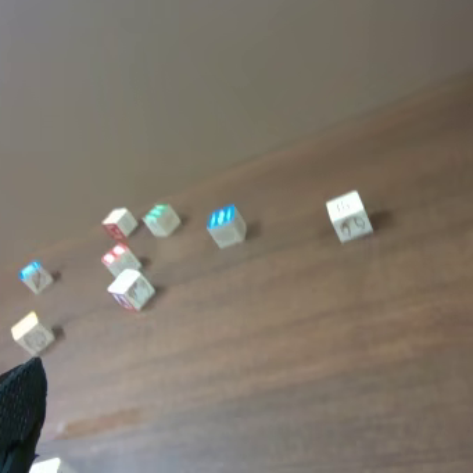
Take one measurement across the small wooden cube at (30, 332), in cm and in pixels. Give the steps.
Physical span ~ 4.0 cm
Opposite edges: (20, 321), (45, 347)
Span in the image = sqrt((45 - 20)**2 + (347 - 321)**2) = 36 px
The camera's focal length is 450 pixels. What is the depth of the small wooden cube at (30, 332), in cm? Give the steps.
Depth = focal length * physical span / span in the image = 450 * 4.0 / 36 = 50.0 cm
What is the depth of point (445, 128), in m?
0.48
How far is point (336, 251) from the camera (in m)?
0.40
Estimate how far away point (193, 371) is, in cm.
36.4
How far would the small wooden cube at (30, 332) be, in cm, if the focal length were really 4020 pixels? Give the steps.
Depth = focal length * physical span / span in the image = 4020 * 4.0 / 36 = 446.7 cm
